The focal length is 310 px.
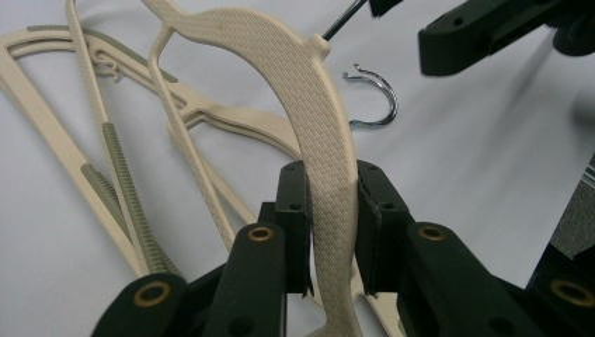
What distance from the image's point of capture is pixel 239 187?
0.189 m

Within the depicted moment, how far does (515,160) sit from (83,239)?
286 millimetres

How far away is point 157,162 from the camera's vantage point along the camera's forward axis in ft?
0.625

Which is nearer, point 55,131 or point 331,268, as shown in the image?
point 331,268

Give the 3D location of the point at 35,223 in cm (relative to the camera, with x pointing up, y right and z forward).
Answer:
(-3.0, -14.3, 16.5)

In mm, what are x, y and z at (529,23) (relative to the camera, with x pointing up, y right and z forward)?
(53, 85, 111)

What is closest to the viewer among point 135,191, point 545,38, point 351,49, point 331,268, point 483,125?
point 331,268

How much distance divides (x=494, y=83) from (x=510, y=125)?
4.5 centimetres

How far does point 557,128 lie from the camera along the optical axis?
0.242 m

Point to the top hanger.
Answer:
[309, 118]

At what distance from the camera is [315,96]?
0.088 meters

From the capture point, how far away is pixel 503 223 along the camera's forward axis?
7.73 inches

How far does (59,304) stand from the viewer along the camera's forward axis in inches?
5.83

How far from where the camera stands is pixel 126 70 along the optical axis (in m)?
0.221

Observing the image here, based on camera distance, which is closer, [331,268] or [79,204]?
[331,268]

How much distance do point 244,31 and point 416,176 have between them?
15.4 centimetres

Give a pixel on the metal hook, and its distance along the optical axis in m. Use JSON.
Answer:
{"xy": [395, 101], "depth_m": 0.236}

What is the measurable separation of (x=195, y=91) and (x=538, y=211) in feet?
0.812

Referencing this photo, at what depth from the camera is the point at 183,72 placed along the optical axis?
0.228 metres
